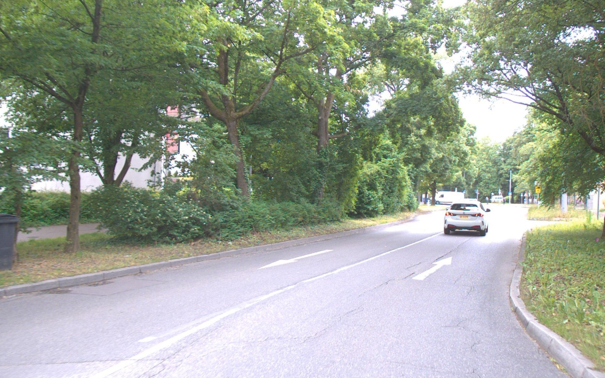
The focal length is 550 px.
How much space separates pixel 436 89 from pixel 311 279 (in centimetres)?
1505

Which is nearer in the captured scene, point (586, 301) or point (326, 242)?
point (586, 301)

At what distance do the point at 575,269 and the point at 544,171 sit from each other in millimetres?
12308

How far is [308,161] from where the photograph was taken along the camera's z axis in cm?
2486

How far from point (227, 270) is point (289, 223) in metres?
8.47

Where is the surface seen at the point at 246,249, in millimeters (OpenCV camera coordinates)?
(-1534, 1603, 15134)

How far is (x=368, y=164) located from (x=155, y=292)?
25.6 m

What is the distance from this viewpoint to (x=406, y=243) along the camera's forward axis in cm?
1838

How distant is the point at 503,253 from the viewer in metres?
15.6

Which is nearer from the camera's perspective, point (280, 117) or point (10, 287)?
point (10, 287)

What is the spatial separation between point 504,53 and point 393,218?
19.5m

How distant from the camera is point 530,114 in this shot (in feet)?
77.3

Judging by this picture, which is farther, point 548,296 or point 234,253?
point 234,253

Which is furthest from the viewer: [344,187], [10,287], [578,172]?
[344,187]

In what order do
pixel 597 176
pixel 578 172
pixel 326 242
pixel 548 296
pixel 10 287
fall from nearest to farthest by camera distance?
pixel 548 296, pixel 10 287, pixel 326 242, pixel 597 176, pixel 578 172

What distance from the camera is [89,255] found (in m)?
11.6

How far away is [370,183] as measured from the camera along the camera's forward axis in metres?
33.7

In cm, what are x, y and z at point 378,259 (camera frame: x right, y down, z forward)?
(191, 167, 1361)

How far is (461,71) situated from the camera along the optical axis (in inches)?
727

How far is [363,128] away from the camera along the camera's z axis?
26.6 m

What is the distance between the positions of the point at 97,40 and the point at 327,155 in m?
14.0

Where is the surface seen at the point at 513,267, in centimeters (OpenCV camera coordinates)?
(485, 171, 1243)

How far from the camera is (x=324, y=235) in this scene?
2078 cm
